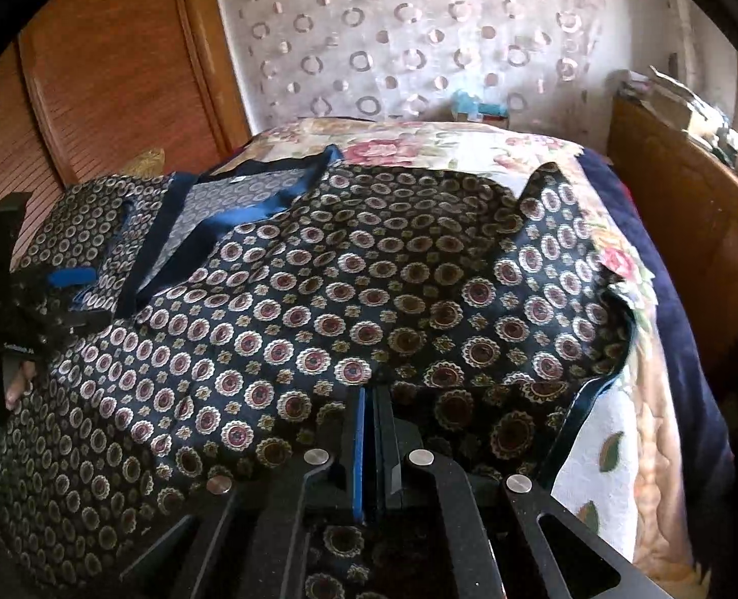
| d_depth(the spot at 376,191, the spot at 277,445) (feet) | 0.4 |
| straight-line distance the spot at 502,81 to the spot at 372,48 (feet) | 2.6 |
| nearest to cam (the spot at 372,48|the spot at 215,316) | spot at 215,316 |
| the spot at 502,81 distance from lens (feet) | 4.7 |
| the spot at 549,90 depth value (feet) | 4.5 |
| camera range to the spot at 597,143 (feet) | 4.8 |
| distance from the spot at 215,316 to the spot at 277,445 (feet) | 0.3 |
